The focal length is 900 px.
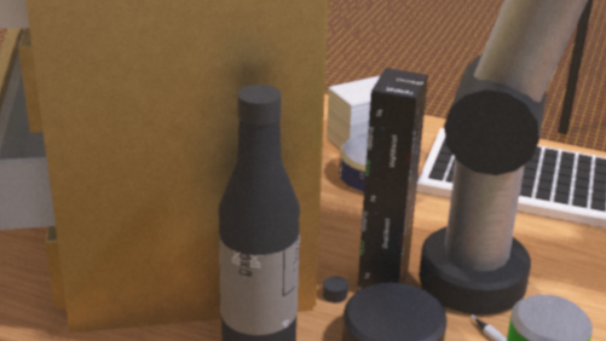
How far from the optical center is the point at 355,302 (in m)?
0.741

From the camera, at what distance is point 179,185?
701 millimetres

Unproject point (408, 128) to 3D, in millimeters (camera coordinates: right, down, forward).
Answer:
(84, -33, 710)

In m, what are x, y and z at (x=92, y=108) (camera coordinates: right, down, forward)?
(-0.150, -0.045, 0.658)

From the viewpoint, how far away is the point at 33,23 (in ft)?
2.032

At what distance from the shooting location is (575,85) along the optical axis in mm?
2340

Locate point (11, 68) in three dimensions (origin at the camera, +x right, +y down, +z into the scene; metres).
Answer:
(-0.259, -0.092, 0.824)

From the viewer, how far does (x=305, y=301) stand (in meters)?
0.780

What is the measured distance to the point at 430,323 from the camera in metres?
0.720

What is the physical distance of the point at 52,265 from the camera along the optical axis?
2.431 ft

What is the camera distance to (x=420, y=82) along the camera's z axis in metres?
0.718

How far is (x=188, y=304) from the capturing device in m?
0.762
